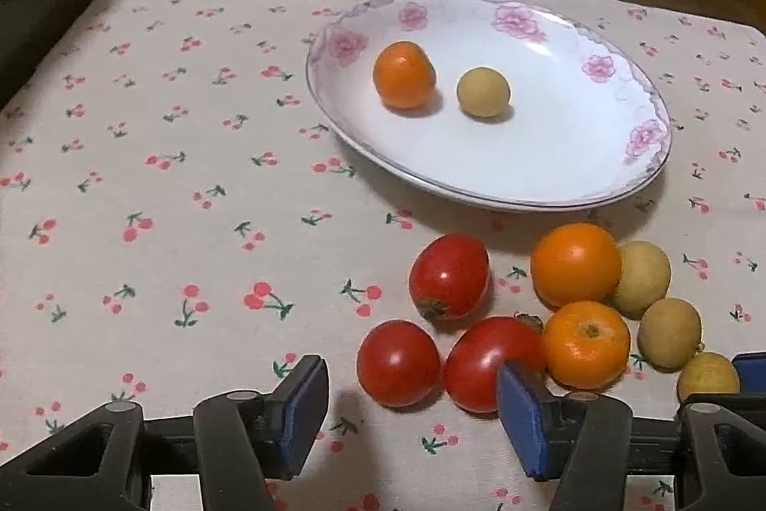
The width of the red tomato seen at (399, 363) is 1.1 inches.
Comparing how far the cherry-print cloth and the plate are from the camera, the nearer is the cherry-print cloth.
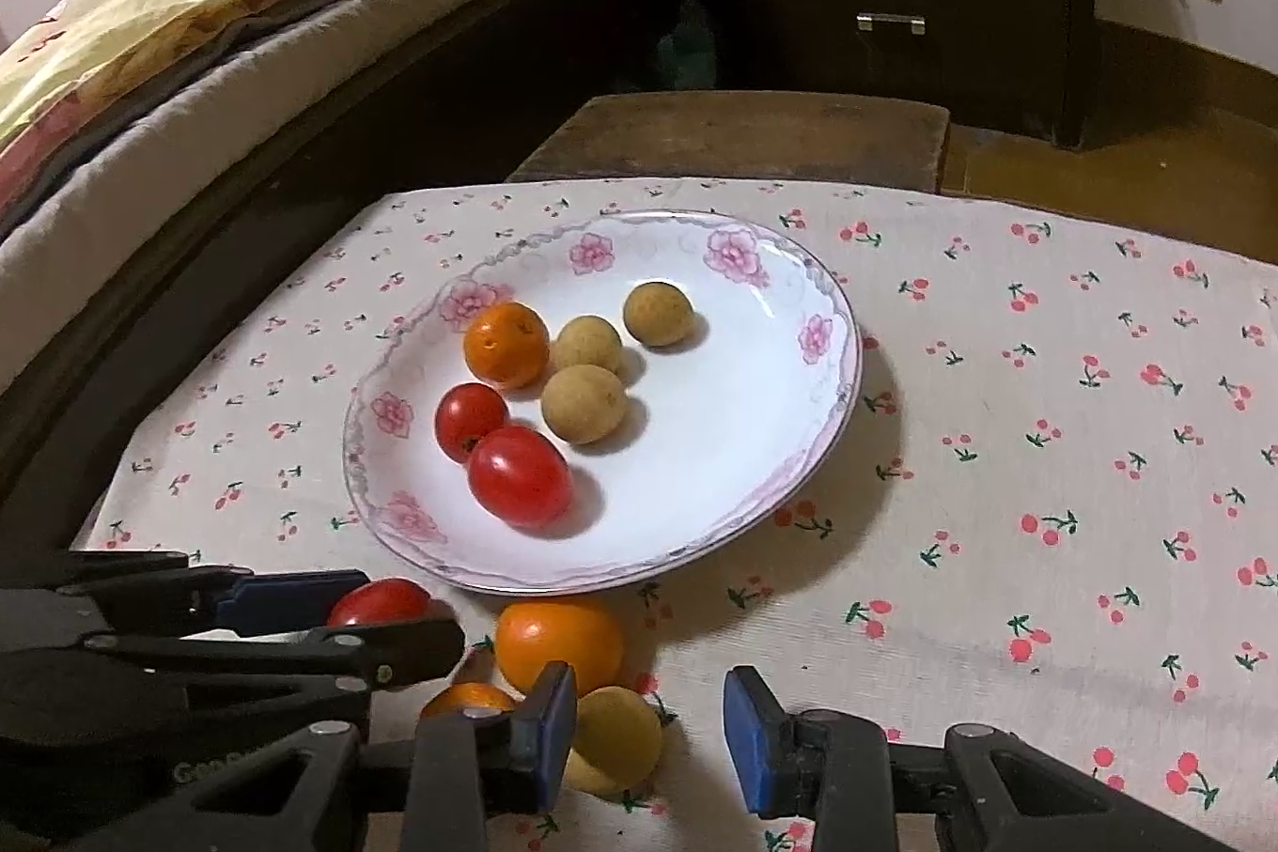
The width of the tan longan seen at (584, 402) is 1.2 inches.
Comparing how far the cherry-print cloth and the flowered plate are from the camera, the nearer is the cherry-print cloth.
